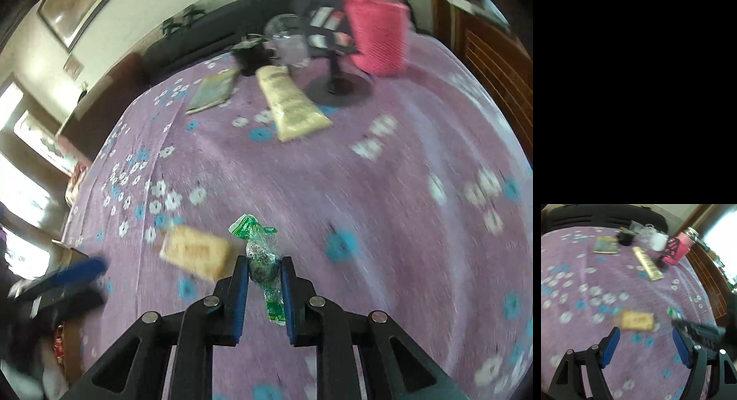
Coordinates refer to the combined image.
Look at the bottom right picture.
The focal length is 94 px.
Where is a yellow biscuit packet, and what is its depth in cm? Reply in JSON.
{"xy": [637, 321], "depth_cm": 17.5}
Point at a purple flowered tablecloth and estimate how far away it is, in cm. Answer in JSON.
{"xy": [589, 289], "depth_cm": 17.2}
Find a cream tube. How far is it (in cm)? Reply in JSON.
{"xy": [647, 263], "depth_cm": 26.7}
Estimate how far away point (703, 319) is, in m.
0.291
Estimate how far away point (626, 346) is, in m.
0.162
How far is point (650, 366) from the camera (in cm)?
16.1
